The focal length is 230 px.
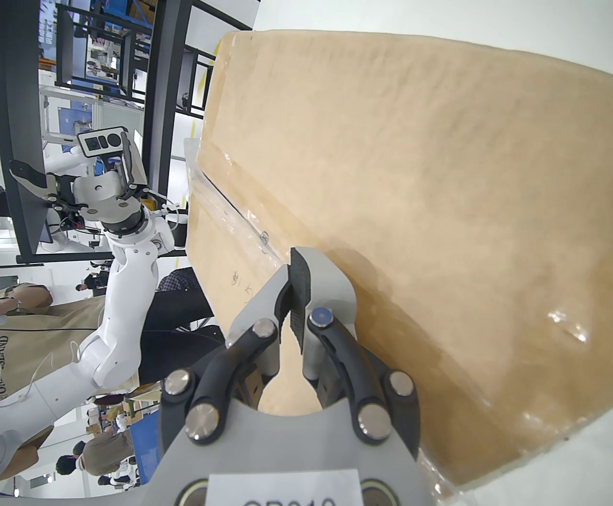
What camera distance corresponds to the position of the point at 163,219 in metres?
0.410

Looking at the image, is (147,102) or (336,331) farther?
(147,102)

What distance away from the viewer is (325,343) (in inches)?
2.93

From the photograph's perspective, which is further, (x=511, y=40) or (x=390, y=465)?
(x=511, y=40)

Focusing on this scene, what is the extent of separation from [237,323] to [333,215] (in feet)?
0.239

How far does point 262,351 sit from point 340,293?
0.035 m

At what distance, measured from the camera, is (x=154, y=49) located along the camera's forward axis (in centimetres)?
68.1

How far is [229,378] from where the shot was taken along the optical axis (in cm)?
6.8

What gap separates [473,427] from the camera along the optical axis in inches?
3.18

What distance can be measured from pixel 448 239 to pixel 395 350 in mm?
53

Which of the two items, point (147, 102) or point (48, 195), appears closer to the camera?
point (48, 195)

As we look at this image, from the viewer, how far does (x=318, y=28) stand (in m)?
0.317

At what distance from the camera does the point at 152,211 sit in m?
0.377

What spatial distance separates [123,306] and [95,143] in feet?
0.959

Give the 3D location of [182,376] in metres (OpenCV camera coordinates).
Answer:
(-0.034, 0.036, 0.069)

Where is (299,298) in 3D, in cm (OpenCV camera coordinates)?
(0.0, 2.0, 10.3)

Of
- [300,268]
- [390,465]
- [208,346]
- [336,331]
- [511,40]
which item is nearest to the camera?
[390,465]

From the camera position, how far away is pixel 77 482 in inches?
111.73

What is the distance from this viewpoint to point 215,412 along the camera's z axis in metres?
0.058

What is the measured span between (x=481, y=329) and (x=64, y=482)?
16.854 ft

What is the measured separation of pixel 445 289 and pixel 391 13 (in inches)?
12.69

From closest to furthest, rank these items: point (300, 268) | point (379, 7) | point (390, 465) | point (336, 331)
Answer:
1. point (390, 465)
2. point (336, 331)
3. point (300, 268)
4. point (379, 7)

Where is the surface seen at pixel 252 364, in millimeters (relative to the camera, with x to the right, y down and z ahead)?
(-15, 36, 75)
